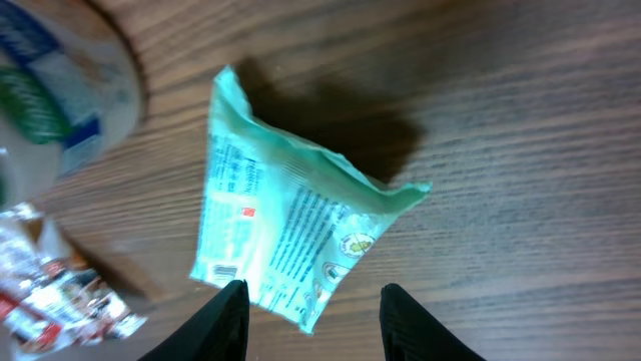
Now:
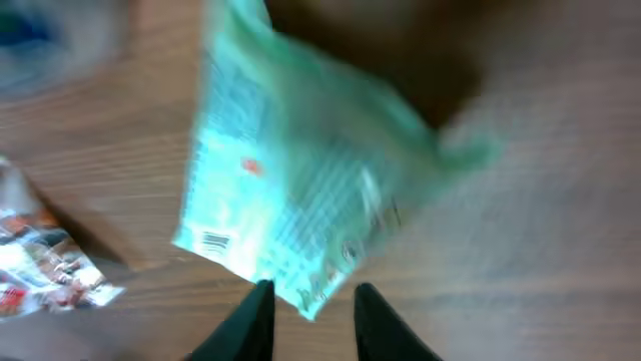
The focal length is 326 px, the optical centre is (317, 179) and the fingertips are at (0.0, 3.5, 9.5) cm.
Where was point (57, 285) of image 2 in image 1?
[89, 319]
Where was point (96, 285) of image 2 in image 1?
[123, 317]
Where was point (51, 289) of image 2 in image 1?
[84, 323]
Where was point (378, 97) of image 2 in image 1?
[336, 163]
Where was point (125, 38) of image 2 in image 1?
[140, 121]
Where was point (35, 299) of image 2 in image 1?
[68, 334]
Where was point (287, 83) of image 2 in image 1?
[272, 158]
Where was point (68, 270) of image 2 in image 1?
[99, 305]
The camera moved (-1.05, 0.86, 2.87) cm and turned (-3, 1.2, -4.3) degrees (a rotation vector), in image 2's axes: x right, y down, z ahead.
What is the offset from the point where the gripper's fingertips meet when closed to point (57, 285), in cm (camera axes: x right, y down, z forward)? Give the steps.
Same point in image 1: (89, 319)
Lens distortion: small
Without the rotation = (89, 319) rotated by (3, -1.2, 4.3) degrees = (74, 284)
Parallax in x = 74 − 57 = 17 px
Pixels from centre = 74 − 317 = -243 px
Depth = (focal length × move right − pixels from centre × move ahead) / parallax = (326 × (-1.05) − (-243) × 2.87) / 17 = (-342.3 − (-697.41)) / 17 = 355.11 / 17 = 20.9 cm
Right of the camera ≈ -16.9 cm
Down from the camera ≈ 6.9 cm
From the fingertips = (right, down, depth) − fingertips = (-16.9, 6.9, 20.9) − (0.0, 3.5, 9.5) = (-16.9, 3.4, 11.4) cm
Would closing now pinch that exact spot? no
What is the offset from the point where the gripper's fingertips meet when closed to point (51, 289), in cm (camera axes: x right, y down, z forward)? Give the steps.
Same point in image 1: (84, 323)
Lens distortion: small
Without the rotation = (84, 323) rotated by (3, -1.2, 4.3) degrees = (69, 287)
Parallax in x = 69 − 51 = 18 px
Pixels from centre = 69 − 317 = -248 px
Depth = (focal length × move right − pixels from centre × move ahead) / parallax = (326 × (-1.05) − (-248) × 2.87) / 18 = (-342.3 − (-711.76)) / 18 = 369.46 / 18 = 20.5 cm
Right of the camera ≈ -17.0 cm
Down from the camera ≈ 7.1 cm
From the fingertips = (right, down, depth) − fingertips = (-17.0, 7.1, 20.5) − (0.0, 3.5, 9.5) = (-17.0, 3.6, 11.0) cm
Would closing now pinch that exact spot? no
